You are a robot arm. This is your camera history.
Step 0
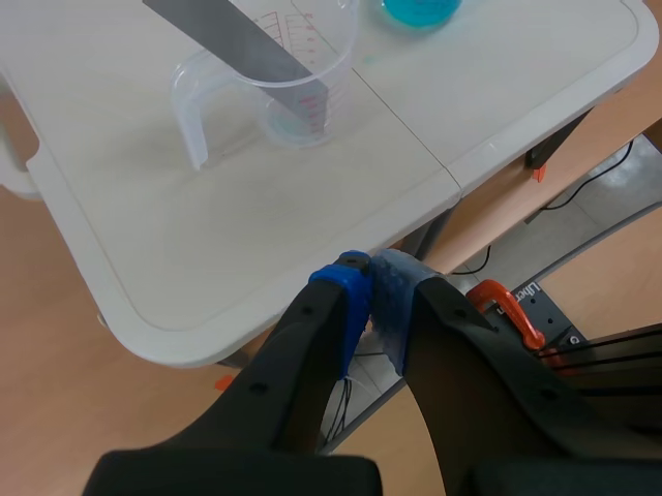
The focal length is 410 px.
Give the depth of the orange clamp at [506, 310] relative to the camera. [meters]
0.484 meters
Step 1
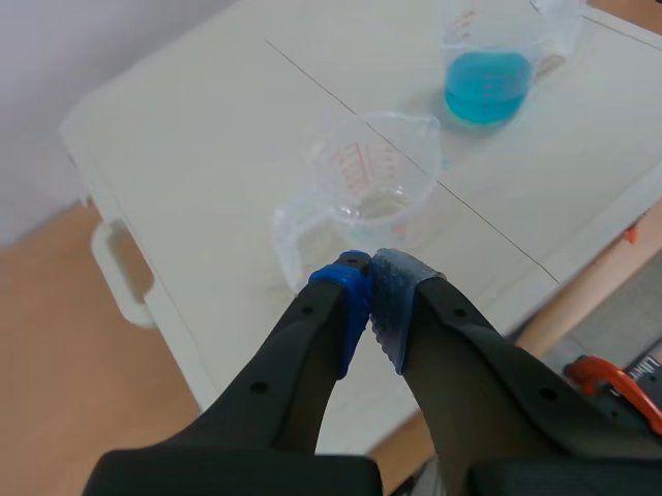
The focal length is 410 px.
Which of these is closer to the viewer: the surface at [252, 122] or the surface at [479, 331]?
the surface at [479, 331]
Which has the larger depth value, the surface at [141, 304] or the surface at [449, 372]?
the surface at [141, 304]
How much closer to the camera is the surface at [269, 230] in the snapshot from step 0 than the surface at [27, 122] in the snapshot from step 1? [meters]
0.313 meters
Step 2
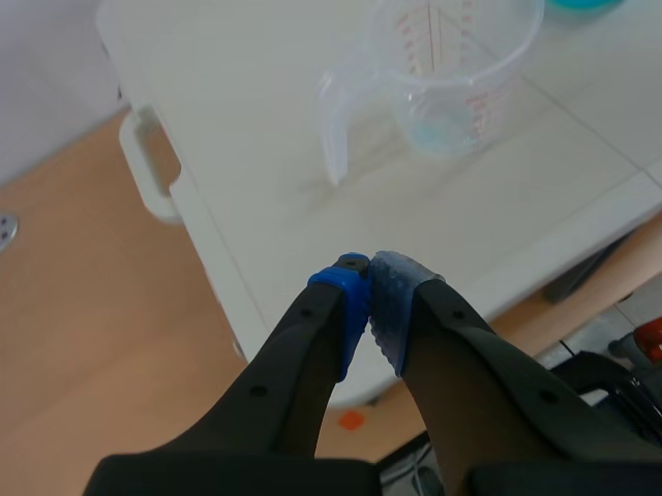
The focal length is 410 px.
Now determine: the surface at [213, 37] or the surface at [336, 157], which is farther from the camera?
the surface at [213, 37]
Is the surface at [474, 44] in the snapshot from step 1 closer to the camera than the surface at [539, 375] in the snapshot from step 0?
no
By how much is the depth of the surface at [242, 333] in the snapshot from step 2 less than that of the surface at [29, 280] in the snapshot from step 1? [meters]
0.430 meters
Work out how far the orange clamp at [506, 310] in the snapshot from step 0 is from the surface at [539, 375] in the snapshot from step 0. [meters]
0.451 meters
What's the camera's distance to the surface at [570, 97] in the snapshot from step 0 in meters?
0.349 meters
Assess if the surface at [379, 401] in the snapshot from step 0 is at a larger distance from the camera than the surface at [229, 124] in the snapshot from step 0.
yes
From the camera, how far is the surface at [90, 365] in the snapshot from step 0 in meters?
0.504 meters
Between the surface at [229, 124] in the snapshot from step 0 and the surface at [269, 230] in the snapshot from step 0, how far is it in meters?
0.105 meters
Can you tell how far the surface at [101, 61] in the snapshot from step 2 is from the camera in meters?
0.664 meters
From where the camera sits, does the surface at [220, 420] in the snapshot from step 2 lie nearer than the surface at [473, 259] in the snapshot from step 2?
yes
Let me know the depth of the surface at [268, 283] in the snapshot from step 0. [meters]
0.297 meters
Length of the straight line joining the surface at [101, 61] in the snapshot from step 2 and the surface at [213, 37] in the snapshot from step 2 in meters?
0.382 meters
